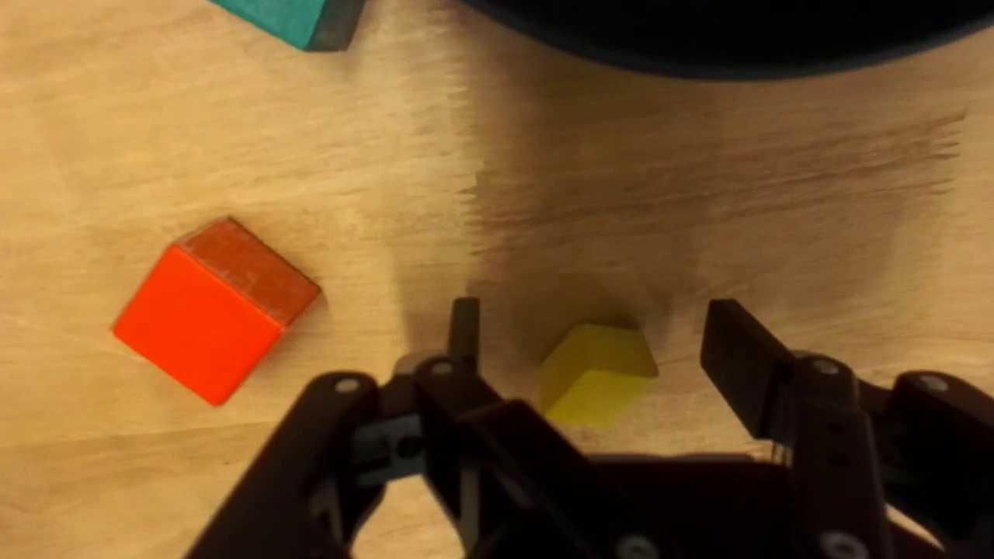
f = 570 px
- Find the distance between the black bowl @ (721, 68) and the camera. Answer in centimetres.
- 9cm
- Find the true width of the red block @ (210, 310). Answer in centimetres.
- 4cm
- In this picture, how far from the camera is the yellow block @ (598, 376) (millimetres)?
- 153mm
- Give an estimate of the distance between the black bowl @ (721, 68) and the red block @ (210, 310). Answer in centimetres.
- 14cm
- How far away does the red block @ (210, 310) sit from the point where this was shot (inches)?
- 6in
